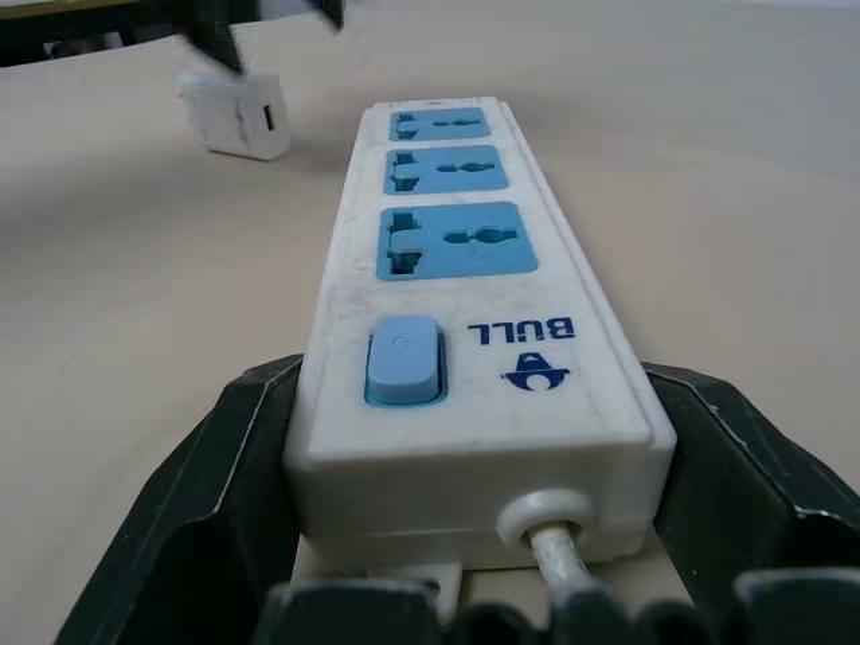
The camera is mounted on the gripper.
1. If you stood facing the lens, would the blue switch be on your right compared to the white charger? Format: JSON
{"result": "no"}
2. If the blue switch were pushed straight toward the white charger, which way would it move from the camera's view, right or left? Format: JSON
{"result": "left"}
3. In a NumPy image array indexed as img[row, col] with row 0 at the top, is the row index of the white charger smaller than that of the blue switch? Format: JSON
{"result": "yes"}
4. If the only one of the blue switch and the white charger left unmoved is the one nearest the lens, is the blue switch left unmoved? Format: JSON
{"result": "yes"}
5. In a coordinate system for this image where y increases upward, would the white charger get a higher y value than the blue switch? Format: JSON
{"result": "yes"}
